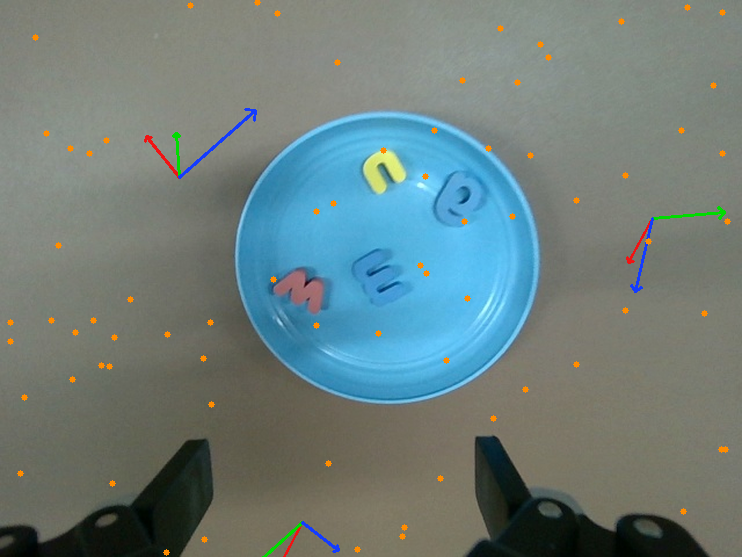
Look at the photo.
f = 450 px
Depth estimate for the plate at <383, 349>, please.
330mm
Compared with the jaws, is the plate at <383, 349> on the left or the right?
right
